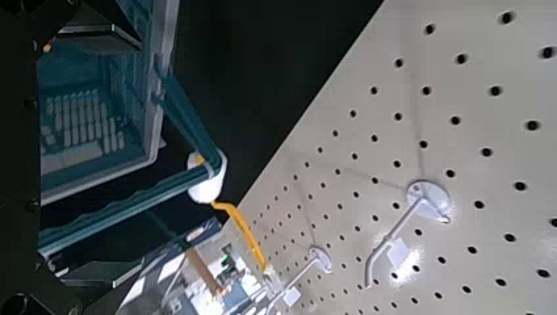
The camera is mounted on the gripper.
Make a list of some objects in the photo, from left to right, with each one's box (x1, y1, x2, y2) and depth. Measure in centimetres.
teal plastic basket: [38, 0, 177, 205], 39.7 cm
teal plastic basket: [38, 62, 223, 257], 27.6 cm
white metal pegboard hook: [265, 245, 332, 315], 35.6 cm
white metal pegboard hook: [364, 180, 452, 287], 22.7 cm

